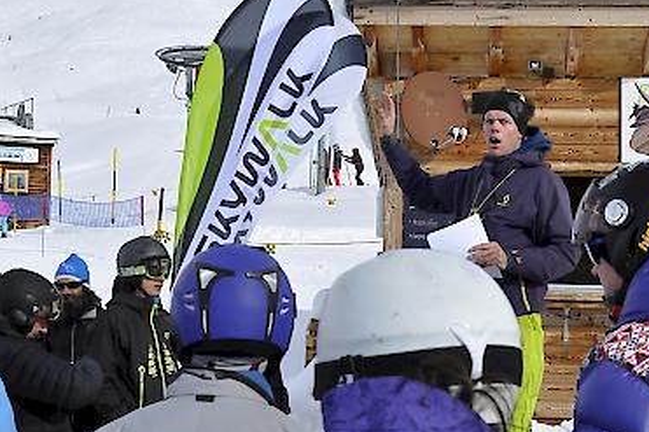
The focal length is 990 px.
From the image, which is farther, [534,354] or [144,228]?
[144,228]

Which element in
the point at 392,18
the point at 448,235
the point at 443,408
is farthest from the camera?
the point at 392,18

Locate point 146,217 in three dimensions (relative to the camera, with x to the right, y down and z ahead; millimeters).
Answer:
(-5506, 43, 30859)

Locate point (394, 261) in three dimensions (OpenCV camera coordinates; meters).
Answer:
(0.12, 0.07, 1.62)

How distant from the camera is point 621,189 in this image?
2476mm

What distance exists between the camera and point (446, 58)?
9.65 m

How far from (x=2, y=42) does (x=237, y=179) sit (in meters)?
63.1

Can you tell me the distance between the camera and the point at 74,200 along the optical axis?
3617 centimetres

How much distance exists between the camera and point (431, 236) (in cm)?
413

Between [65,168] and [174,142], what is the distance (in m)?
5.16

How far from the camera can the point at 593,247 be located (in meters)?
2.55

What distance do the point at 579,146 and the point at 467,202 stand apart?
214 inches

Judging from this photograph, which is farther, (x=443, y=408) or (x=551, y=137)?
(x=551, y=137)

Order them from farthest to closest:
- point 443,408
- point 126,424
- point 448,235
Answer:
point 448,235 > point 126,424 > point 443,408

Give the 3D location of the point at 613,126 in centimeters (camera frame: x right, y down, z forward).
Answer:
(289, -89, 976)

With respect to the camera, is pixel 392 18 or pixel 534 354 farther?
pixel 392 18

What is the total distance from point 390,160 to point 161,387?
1.57 metres

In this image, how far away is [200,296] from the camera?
93.4 inches

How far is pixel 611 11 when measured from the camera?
28.8ft

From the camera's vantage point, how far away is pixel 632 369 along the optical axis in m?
2.14

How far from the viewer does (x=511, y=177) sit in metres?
4.57

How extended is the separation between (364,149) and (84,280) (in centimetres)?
4027

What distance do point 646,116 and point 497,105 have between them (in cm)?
564
